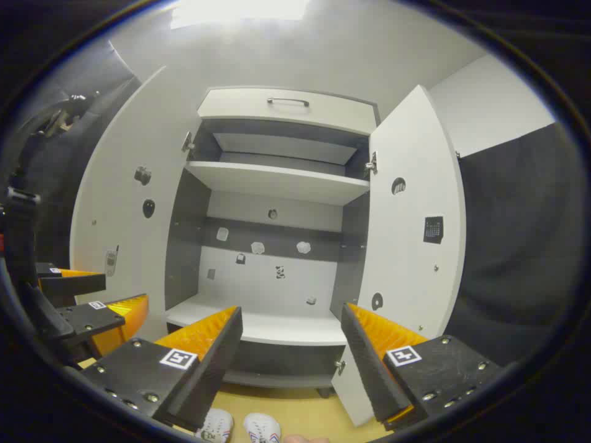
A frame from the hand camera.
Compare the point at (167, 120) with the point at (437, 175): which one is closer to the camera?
point at (437, 175)
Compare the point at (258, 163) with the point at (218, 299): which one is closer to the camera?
point at (218, 299)
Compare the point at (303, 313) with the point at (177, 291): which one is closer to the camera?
point at (177, 291)
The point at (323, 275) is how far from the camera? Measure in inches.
25.7
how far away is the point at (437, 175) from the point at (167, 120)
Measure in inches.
18.9
